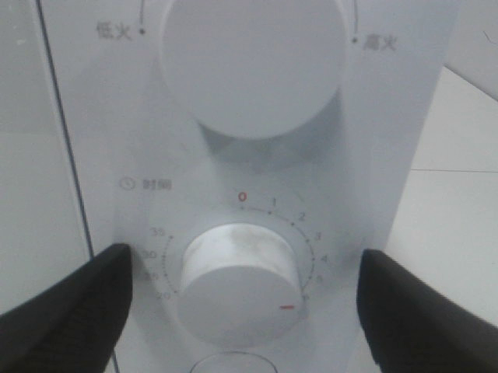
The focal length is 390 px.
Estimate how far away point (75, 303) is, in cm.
8.1
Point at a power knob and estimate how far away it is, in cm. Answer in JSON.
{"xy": [253, 62], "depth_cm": 7.5}
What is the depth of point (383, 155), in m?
0.104
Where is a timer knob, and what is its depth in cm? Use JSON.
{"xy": [237, 280], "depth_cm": 10.4}
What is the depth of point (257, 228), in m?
0.113
